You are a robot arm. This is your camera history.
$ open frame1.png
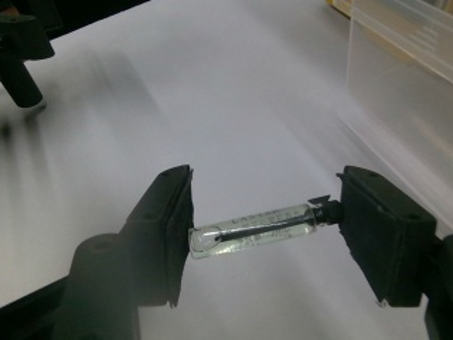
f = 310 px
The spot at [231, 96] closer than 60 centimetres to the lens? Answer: yes
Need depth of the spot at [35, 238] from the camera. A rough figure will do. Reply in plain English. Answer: The camera is 22 centimetres from the spot at [35, 238].
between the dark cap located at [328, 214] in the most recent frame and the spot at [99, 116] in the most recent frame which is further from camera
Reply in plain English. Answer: I think the spot at [99, 116] in the most recent frame.
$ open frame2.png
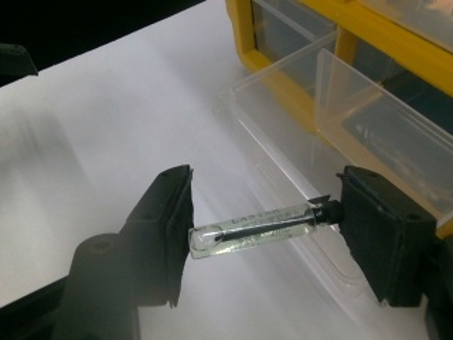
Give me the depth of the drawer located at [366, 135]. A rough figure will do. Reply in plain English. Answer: 20 centimetres or so.
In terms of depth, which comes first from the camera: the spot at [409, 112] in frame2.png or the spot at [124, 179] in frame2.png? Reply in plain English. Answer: Looks like the spot at [409, 112] in frame2.png.
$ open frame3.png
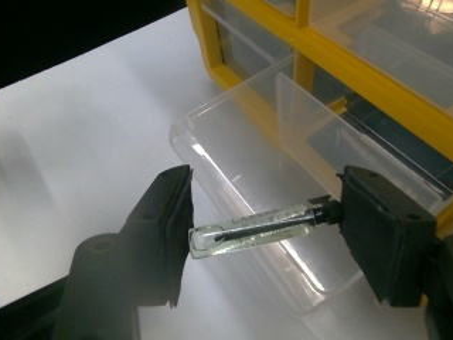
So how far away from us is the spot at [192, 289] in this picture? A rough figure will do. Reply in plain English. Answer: Around 22 centimetres.
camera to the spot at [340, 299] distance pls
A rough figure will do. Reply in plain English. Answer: Approximately 20 centimetres.
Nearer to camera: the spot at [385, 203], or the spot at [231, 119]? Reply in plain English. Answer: The spot at [385, 203], it seems.
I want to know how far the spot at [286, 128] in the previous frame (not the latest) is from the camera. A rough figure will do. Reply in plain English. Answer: It's 28 centimetres away.
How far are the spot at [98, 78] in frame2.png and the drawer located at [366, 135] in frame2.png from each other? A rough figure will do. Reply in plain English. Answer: Estimated: 31 centimetres.
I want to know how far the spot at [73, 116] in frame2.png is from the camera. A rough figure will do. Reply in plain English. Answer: About 34 centimetres from the camera.
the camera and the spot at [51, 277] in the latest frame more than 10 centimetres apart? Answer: yes
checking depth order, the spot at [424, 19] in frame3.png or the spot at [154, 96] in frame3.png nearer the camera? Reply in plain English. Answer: It looks like the spot at [424, 19] in frame3.png is nearer.
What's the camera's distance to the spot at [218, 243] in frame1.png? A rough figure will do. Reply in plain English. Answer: Depth: 9 centimetres.
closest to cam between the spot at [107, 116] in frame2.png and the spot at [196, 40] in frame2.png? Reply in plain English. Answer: It looks like the spot at [107, 116] in frame2.png is nearer.
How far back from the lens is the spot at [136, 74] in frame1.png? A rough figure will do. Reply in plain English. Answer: Somewhere near 31 centimetres.
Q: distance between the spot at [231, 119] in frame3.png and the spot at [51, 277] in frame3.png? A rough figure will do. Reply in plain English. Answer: About 19 centimetres, straight-line.
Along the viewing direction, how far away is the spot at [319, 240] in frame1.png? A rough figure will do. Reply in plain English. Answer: It's roughly 18 centimetres from the lens.
